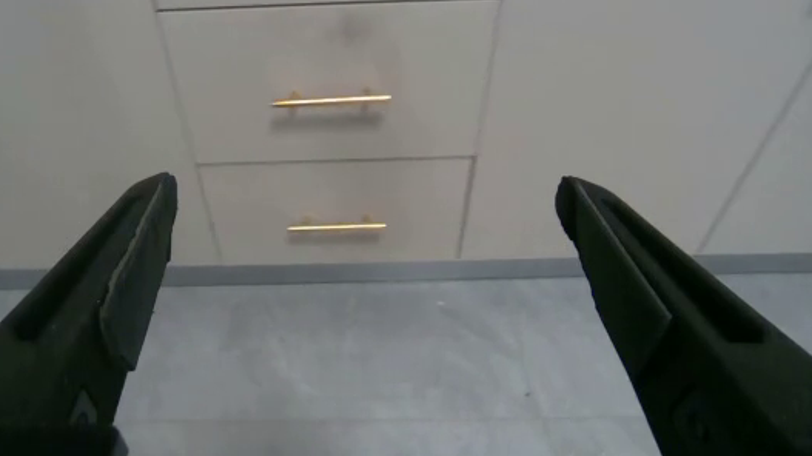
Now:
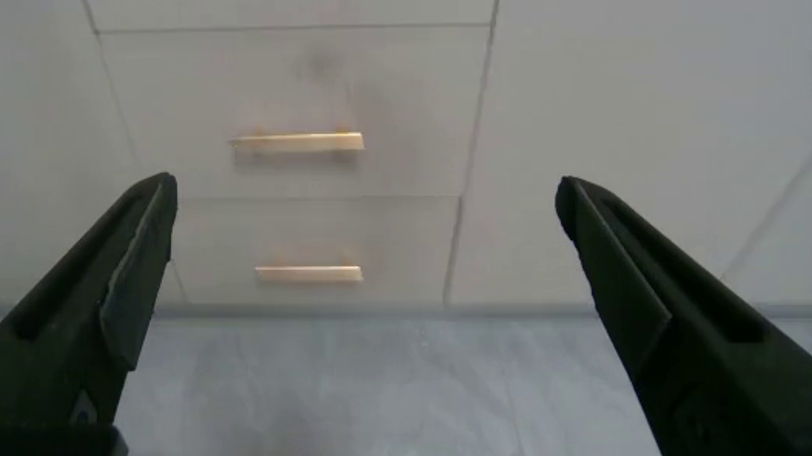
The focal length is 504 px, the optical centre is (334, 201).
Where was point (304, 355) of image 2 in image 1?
[330, 310]
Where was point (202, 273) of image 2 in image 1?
[236, 236]
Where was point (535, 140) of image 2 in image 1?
[540, 102]
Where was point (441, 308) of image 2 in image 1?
[455, 269]
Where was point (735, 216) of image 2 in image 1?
[721, 174]
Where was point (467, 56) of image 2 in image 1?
[481, 23]
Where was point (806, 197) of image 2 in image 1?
[784, 155]
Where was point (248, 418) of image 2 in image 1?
[282, 363]
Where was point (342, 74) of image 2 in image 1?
[371, 42]
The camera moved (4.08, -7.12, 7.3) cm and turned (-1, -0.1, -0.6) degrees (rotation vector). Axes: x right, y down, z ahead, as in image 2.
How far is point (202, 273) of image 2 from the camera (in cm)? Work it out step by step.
Match in image 1: (236, 236)
Lens distortion: small
With the camera's turn undone = (236, 236) rotated by (1, 0.1, 0.6) degrees = (237, 226)
Shift in y = 226 - 273 = -47 px
Pixels from centre = 226 - 201 = 25 px
Depth = (focal length * move down - pixels from centre * move ahead) / shift = (504 * (-7.12) - 25 * 7.3) / (-47) = (-3588.48 - 182.5) / (-47) = -3770.98 / (-47) = 80.2 cm
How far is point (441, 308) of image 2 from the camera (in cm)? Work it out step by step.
Match in image 1: (455, 269)
Lens distortion: small
With the camera's turn undone = (455, 269) rotated by (1, 0.1, 0.6) degrees = (455, 261)
Shift in y = 261 - 308 = -47 px
Pixels from centre = 261 - 201 = 60 px
Depth = (focal length * move down - pixels from centre * move ahead) / shift = (504 * (-7.12) - 60 * 7.3) / (-47) = (-3588.48 - 438) / (-47) = -4026.48 / (-47) = 85.7 cm
